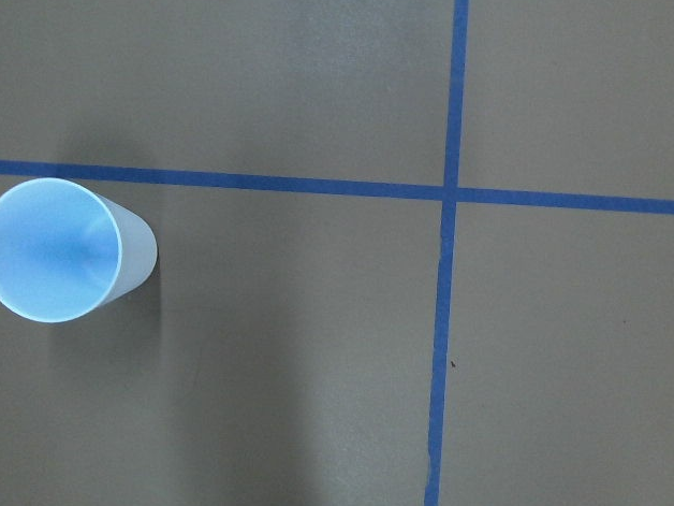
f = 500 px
estimated depth of the surface at (207, 45):
0.345 m
closer: the surface at (513, 456) or the surface at (70, 198):
the surface at (70, 198)
the surface at (382, 248) depth:
0.347 m
the surface at (501, 388) range from camera:
0.349 m
the surface at (487, 327) observed depth:
0.348 m
point-to-point distance the surface at (70, 198)–the surface at (382, 248):
0.200 m
distance from camera to the surface at (170, 359):
0.348 m
